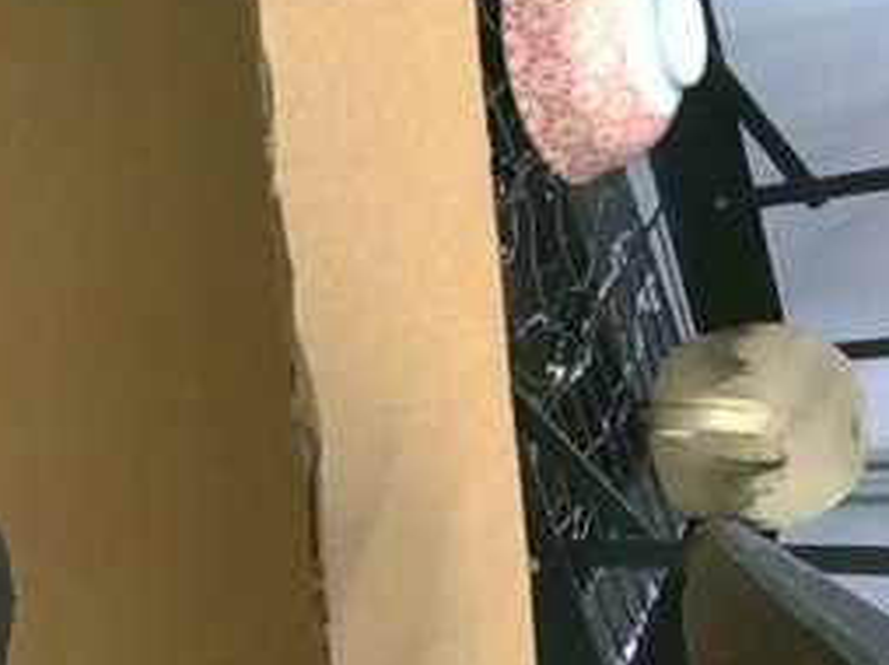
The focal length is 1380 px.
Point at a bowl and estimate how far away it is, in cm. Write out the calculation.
Pixel: (596, 43)
Edge pixels: (505, 52), (705, 52)
Span in pixels = 705 - 505 = 200 px
Actual span ≈ 8.8 cm
Depth = focal length × actual span / span in pixels = 1380 × 8.8 / 200 = 60.7 cm
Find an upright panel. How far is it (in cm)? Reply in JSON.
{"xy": [404, 439], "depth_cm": 17.1}
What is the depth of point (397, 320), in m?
0.169
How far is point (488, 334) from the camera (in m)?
0.189
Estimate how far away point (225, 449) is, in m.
0.225
